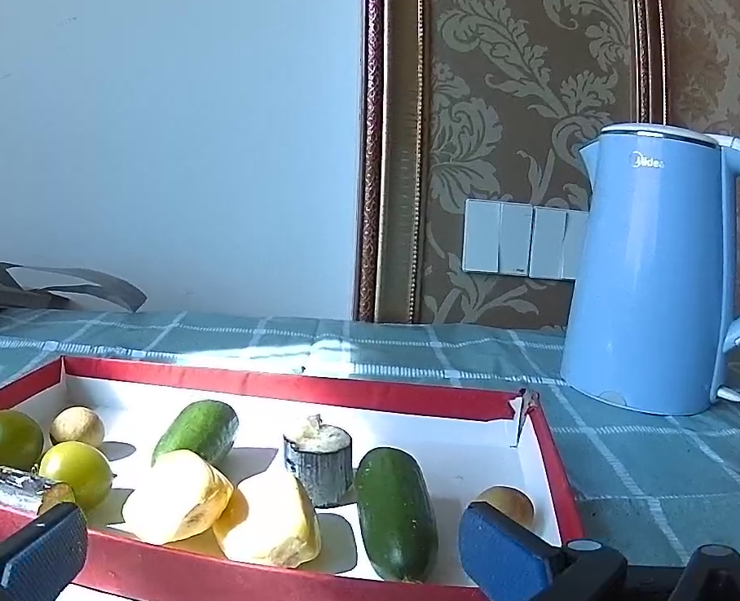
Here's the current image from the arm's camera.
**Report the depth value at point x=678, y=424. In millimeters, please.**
About 433 millimeters.

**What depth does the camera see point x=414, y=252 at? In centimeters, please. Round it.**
About 74 centimeters.

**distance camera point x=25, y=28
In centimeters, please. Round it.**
About 73 centimeters.

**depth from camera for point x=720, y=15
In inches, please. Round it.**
About 30 inches.

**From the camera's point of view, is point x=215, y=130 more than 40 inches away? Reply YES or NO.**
NO.

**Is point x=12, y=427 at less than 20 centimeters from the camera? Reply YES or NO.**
NO.

